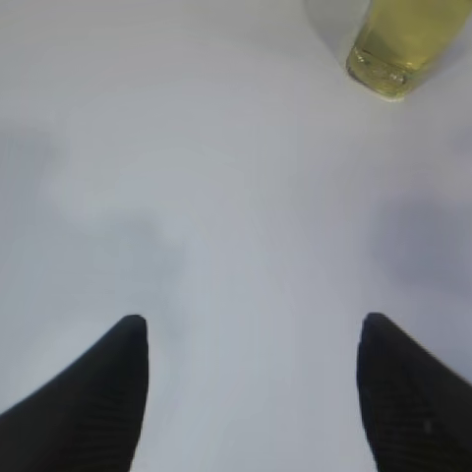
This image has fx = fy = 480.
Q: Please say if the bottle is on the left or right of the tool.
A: right
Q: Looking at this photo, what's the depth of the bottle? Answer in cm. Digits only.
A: 33.3
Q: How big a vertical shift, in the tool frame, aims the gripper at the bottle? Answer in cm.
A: 7.0 up
